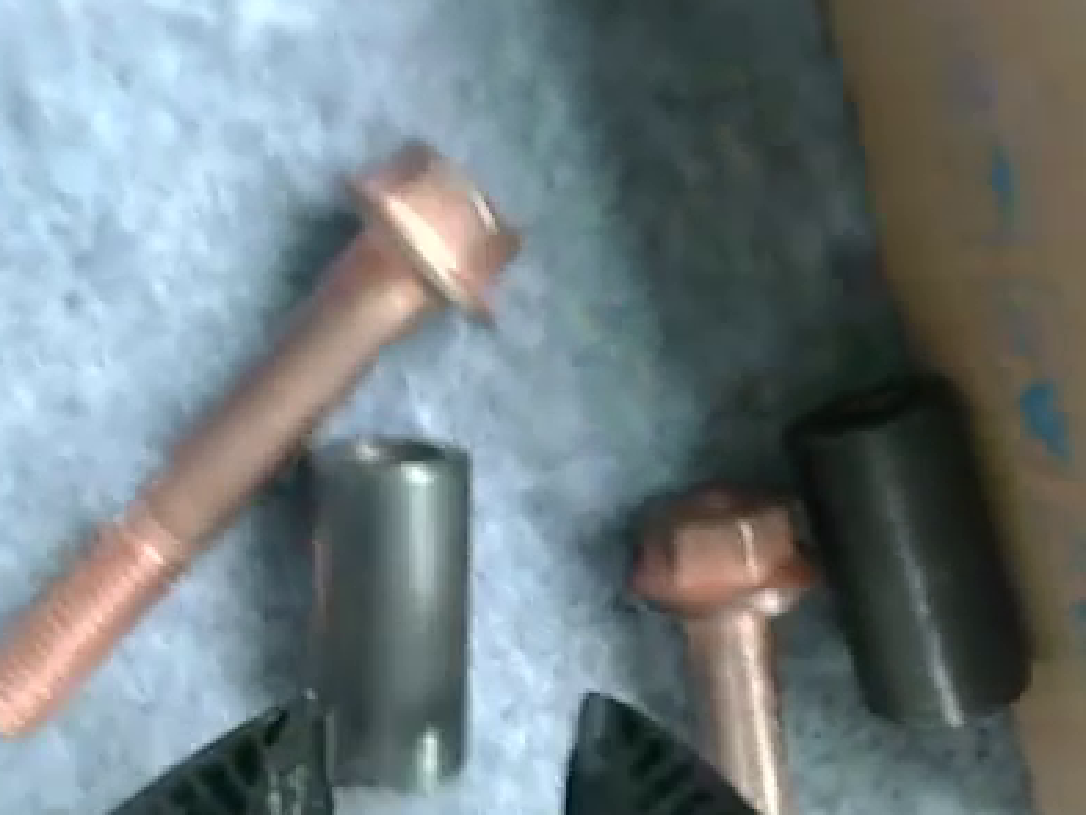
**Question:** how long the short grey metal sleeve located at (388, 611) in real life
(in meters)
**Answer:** 0.04 meters.

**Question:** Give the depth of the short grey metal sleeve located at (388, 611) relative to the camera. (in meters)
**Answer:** 0.13 meters.

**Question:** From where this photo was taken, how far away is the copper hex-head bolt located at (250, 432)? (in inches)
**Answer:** 5 inches.

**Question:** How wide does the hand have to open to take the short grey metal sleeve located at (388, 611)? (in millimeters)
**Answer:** 16 millimeters.

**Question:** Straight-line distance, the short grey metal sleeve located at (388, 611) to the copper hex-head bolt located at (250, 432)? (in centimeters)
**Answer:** 2 centimeters.

